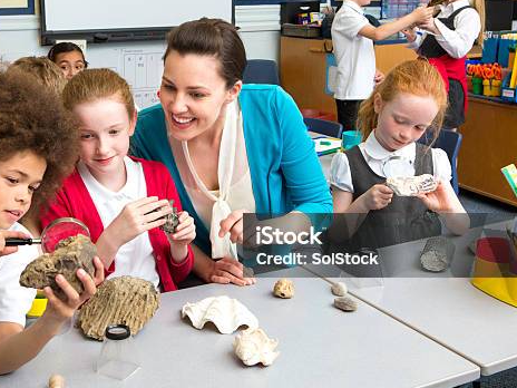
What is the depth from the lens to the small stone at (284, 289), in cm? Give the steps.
Edge pixels: (272, 289), (294, 289)
True span across the line of sight ≈ 5.3 cm
Apparent span = 294 − 272 = 22 px
Focal length ≈ 650 px
Depth = focal length × true span ÷ apparent span = 650 × 5.3 ÷ 22 = 156.6 cm
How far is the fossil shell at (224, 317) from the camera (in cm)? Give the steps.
Edge pixels: (182, 318), (251, 311)
True span across the line of sight ≈ 15.0 cm
Apparent span = √((251 − 182)² + (318 − 311)²) = 69 px
Depth = focal length × true span ÷ apparent span = 650 × 15.0 ÷ 69 = 141.3 cm
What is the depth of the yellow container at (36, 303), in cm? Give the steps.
Edge pixels: (42, 290), (29, 318)
True span across the line of sight ≈ 6.8 cm
Apparent span = √((42 − 29)² + (318 − 290)²) = 31 px
Depth = focal length × true span ÷ apparent span = 650 × 6.8 ÷ 31 = 142.6 cm
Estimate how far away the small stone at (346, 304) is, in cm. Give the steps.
Edge pixels: (332, 304), (357, 304)
True span across the line of sight ≈ 5.6 cm
Apparent span = 357 − 332 = 25 px
Depth = focal length × true span ÷ apparent span = 650 × 5.6 ÷ 25 = 145.6 cm
